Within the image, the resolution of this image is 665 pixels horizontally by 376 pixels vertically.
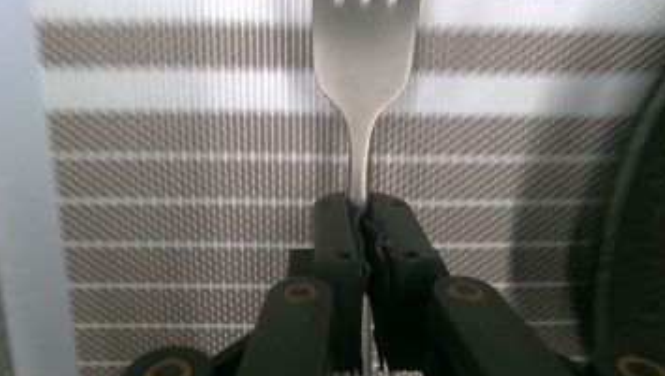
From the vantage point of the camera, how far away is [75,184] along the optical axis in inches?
4.46

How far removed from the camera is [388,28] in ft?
0.29

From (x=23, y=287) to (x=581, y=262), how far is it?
17.0 centimetres

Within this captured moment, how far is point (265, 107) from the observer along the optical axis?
0.11m

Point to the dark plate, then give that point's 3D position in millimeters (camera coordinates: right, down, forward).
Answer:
(664,259), at (88, 19, 108)

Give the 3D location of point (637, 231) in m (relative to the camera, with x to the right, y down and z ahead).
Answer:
(0.077, 0.011, 0.103)

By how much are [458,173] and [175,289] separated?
9.1cm

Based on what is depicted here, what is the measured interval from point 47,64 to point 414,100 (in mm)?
99

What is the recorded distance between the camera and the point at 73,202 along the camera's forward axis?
11.4cm

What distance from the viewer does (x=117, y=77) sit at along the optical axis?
0.11 m

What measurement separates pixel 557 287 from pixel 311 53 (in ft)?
0.33

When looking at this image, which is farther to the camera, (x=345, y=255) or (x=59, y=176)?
(x=59, y=176)

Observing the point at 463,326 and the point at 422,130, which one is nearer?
the point at 463,326

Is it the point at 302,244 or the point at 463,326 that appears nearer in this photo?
the point at 463,326

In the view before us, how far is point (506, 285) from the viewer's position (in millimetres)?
125

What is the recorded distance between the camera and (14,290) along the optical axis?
11.9 cm

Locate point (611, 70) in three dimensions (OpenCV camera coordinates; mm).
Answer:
(77, -33, 115)

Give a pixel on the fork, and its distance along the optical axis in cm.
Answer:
(358, 90), 9.1 cm

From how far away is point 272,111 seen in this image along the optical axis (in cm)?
11.3
